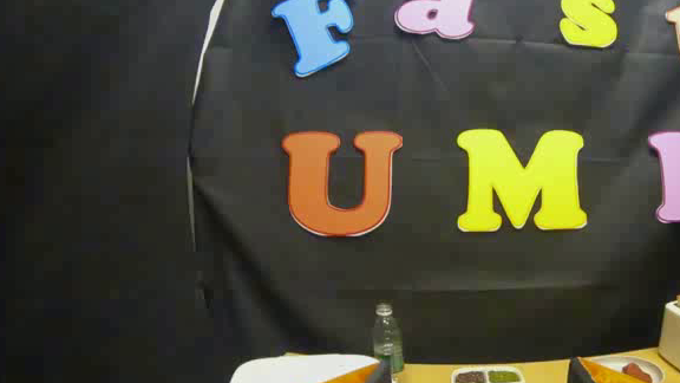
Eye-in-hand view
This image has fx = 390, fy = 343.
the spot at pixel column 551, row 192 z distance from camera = 790 mm
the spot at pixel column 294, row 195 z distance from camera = 966 mm
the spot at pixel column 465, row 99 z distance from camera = 870 mm
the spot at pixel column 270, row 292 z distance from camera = 958 mm
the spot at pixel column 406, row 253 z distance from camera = 893 mm
